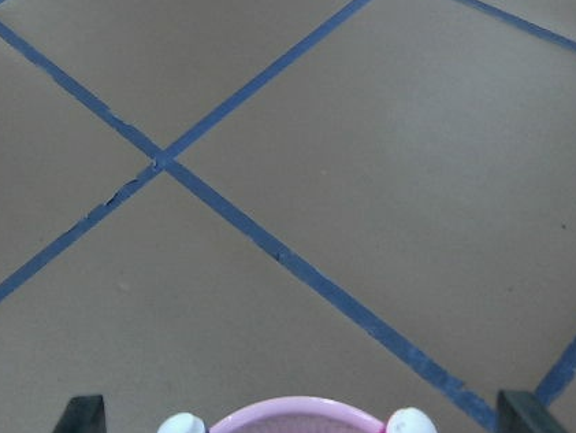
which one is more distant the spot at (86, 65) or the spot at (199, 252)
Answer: The spot at (86, 65).
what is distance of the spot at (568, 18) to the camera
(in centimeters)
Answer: 43.4 cm.
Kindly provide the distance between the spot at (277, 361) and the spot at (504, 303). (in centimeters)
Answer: 11.6 cm.
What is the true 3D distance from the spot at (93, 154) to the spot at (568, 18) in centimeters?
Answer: 33.1 cm.
